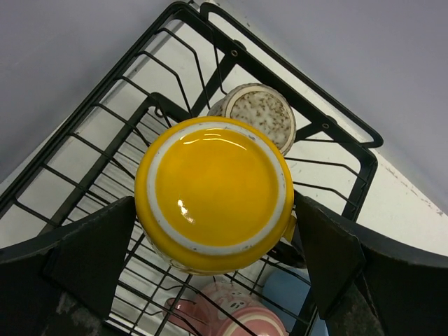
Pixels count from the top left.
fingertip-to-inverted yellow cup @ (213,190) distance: 2 cm.
